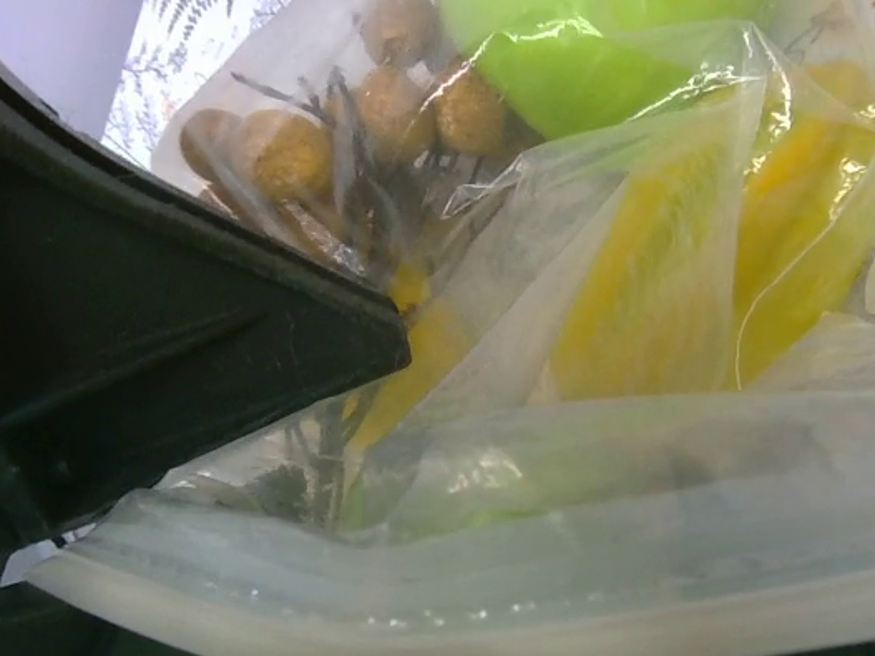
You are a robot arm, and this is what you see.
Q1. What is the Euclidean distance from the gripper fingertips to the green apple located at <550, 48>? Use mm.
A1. That's about 98 mm.

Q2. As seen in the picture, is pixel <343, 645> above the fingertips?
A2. No.

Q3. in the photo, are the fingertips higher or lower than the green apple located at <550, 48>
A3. The fingertips are lower in the photo.

